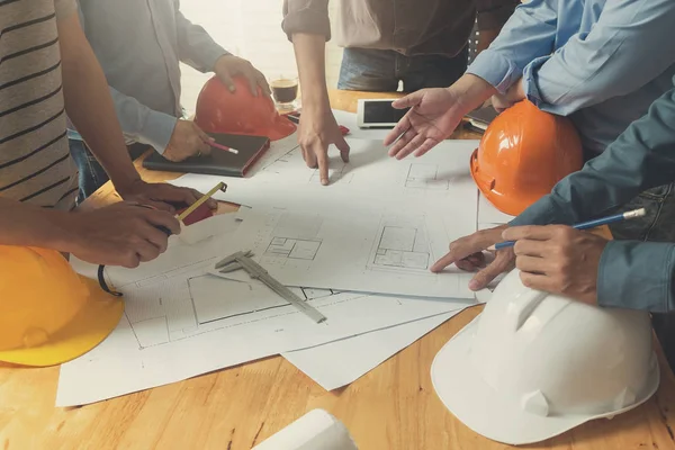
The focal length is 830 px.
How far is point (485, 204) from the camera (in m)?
1.476
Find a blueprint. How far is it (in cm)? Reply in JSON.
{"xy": [215, 321], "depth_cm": 119.0}
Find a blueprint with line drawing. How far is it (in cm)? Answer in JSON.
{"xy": [353, 177], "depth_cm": 159.4}
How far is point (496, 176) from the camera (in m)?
1.454
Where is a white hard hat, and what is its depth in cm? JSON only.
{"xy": [543, 365], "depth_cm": 103.4}
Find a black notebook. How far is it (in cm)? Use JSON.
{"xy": [216, 158], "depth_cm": 164.1}
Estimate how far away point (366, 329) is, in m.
1.171
